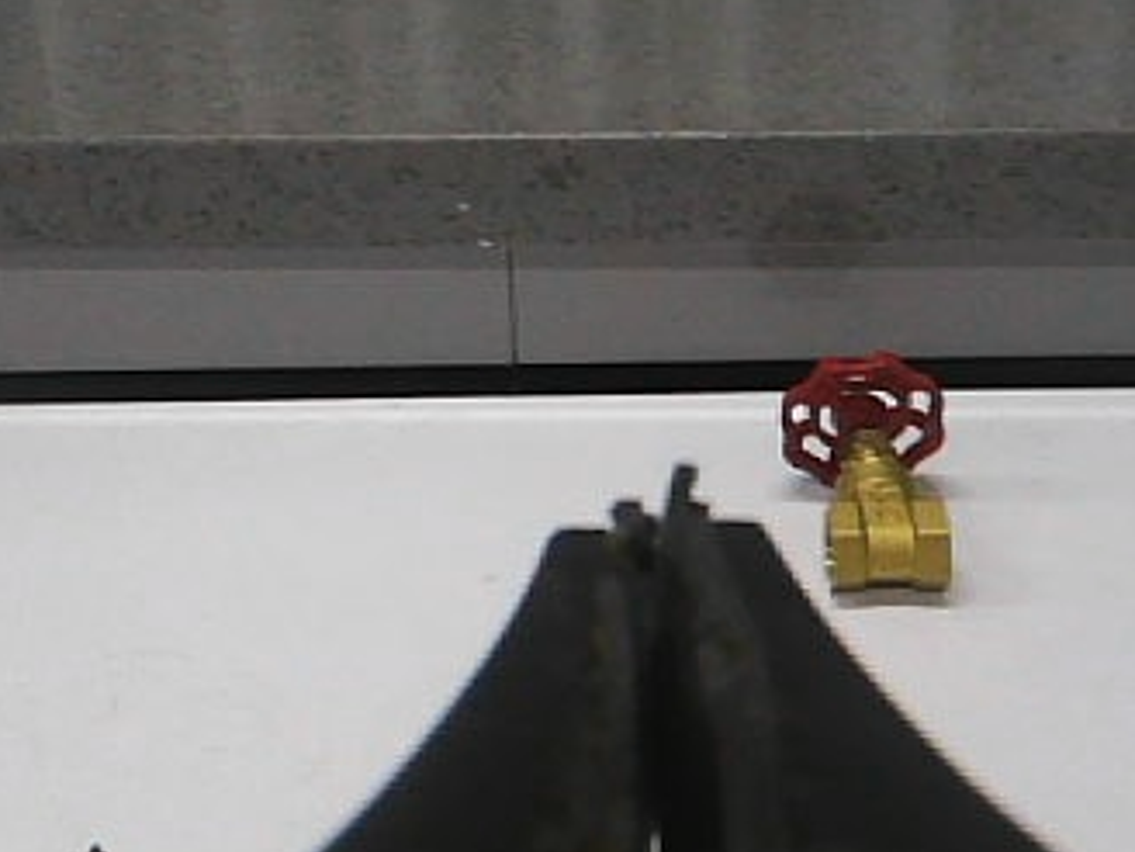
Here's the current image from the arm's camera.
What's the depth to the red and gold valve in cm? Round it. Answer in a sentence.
It's 52 cm away.

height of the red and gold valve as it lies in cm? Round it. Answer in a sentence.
It stands 4 cm high.

